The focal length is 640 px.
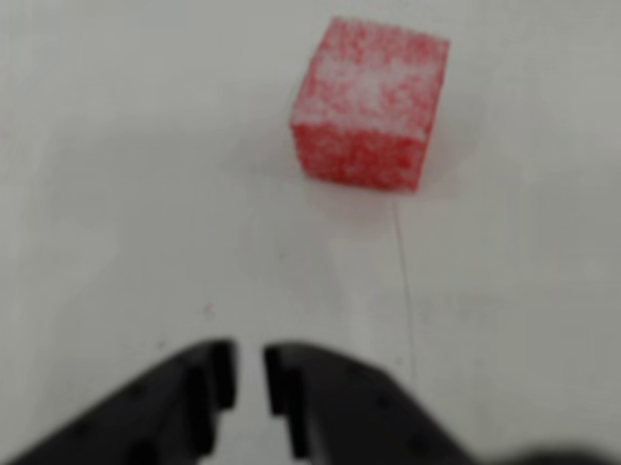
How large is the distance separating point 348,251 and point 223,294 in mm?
48

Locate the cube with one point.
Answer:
(371,102)

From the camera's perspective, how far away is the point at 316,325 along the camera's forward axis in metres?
0.220

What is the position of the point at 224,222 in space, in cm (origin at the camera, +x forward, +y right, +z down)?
(24.3, -4.1, -0.3)

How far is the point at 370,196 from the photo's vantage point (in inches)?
9.78

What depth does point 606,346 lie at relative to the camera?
0.699 feet

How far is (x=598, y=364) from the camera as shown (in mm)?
210

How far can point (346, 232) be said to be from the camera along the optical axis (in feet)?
0.788

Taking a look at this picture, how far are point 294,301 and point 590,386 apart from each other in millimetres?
105

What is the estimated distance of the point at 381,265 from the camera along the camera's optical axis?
232mm

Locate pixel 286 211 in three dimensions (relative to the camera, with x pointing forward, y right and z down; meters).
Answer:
(0.245, -0.018, -0.007)

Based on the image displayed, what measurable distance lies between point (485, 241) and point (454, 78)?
0.278ft

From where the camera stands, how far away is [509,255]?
0.234m

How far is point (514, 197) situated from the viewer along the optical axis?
0.247m
